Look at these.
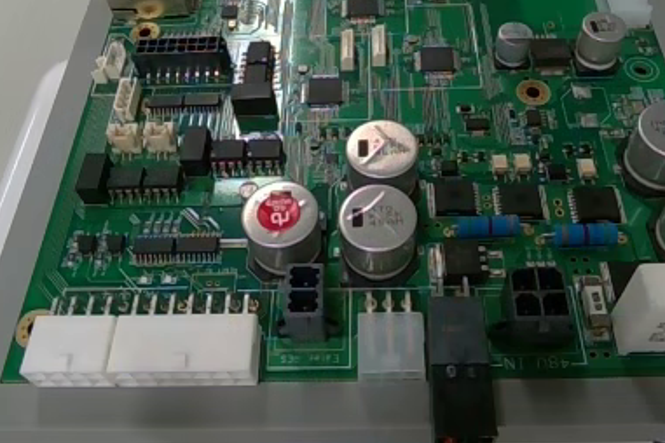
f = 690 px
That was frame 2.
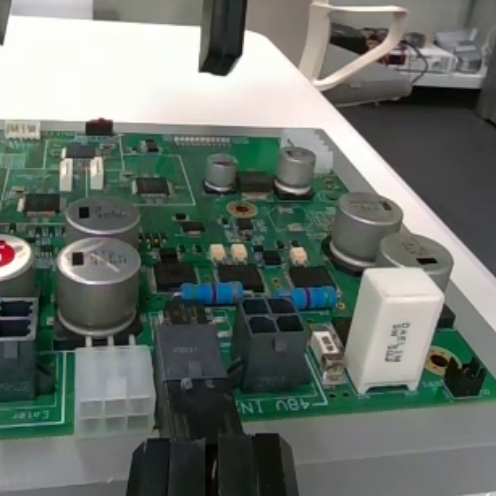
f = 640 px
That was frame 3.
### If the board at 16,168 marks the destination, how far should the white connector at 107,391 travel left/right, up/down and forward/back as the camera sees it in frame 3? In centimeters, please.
4.8 to the left; 4.0 up; 9.4 forward

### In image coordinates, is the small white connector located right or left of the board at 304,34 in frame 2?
left

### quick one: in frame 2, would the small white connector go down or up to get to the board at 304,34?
up

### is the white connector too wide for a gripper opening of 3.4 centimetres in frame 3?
No.

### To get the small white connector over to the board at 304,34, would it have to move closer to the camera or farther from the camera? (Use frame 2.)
farther

